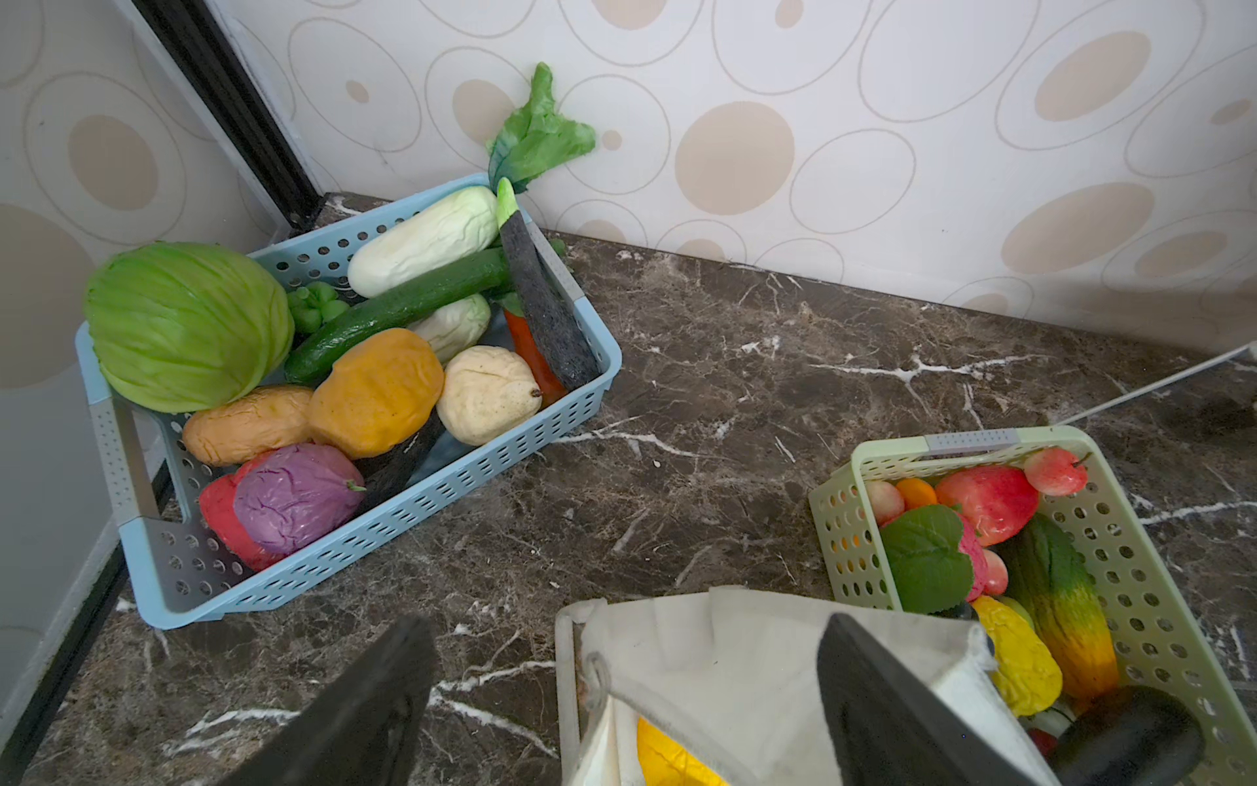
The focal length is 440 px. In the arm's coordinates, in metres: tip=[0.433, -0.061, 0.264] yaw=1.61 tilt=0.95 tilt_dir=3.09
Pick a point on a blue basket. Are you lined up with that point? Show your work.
Blue basket: at (190, 580)
Where the gripper would land if it went straight down: (576, 643)
Offset right in the image ≈ -0.221 m
Offset up in the image ≈ 0.032 m
Image right, in the arm's axes = (cos(yaw), sin(yaw)) = (cos(1.61), sin(1.61)) = (-0.039, 0.999)
Image up, in the arm's axes = (-sin(yaw), cos(yaw)) = (-0.999, -0.039)
Move = offset right × image right + offset up × image up = -0.221 × (-0.039, 0.999) + 0.032 × (-0.999, -0.039) = (-0.023, -0.222) m
Target = tip + move = (0.433, -0.061) + (-0.023, -0.222) = (0.410, -0.283) m
Length of the move = √((-0.023)² + (-0.222)²) = 0.223 m
Lined up (within 0.02 m)? 0.223 ≥ 0.02, so no
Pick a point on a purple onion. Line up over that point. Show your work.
Purple onion: at (303, 492)
Where the gripper would land if it went straight down: (576, 643)
Offset right in the image ≈ -0.152 m
Offset up in the image ≈ 0.068 m
Image right, in the arm's axes = (cos(yaw), sin(yaw)) = (cos(1.61), sin(1.61)) = (-0.039, 0.999)
Image up, in the arm's axes = (-sin(yaw), cos(yaw)) = (-0.999, -0.039)
Move = offset right × image right + offset up × image up = -0.152 × (-0.039, 0.999) + 0.068 × (-0.999, -0.039) = (-0.062, -0.154) m
Target = tip + move = (0.433, -0.061) + (-0.062, -0.154) = (0.371, -0.215) m
Length of the move = √((-0.062)² + (-0.154)²) = 0.166 m
Lined up before moving (within 0.02 m)? 0.166 ≥ 0.02, so no
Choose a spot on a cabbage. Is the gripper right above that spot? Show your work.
Cabbage: at (190, 320)
Where the gripper would land if it went straight down: (576, 643)
Offset right in the image ≈ -0.225 m
Offset up in the image ≈ 0.151 m
Image right, in the arm's axes = (cos(yaw), sin(yaw)) = (cos(1.61), sin(1.61)) = (-0.039, 0.999)
Image up, in the arm's axes = (-sin(yaw), cos(yaw)) = (-0.999, -0.039)
Move = offset right × image right + offset up × image up = -0.225 × (-0.039, 0.999) + 0.151 × (-0.999, -0.039) = (-0.142, -0.231) m
Target = tip + move = (0.433, -0.061) + (-0.142, -0.231) = (0.291, -0.292) m
Length of the move = √((-0.142)² + (-0.231)²) = 0.271 m
Lined up (within 0.02 m)? 0.271 ≥ 0.02, so no
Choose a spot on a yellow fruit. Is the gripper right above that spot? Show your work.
Yellow fruit: at (1028, 678)
Where the gripper would land if it went straight down: (576, 643)
Offset right in the image ≈ 0.285 m
Offset up in the image ≈ -0.021 m
Image right, in the arm's axes = (cos(yaw), sin(yaw)) = (cos(1.61), sin(1.61)) = (-0.039, 0.999)
Image up, in the arm's axes = (-sin(yaw), cos(yaw)) = (-0.999, -0.039)
Move = offset right × image right + offset up × image up = 0.285 × (-0.039, 0.999) + (-0.021) × (-0.999, -0.039) = (0.010, 0.286) m
Target = tip + move = (0.433, -0.061) + (0.010, 0.286) = (0.443, 0.225) m
Length of the move = √(0.010² + 0.286²) = 0.286 m
Lined up (within 0.02 m)? 0.286 ≥ 0.02, so no
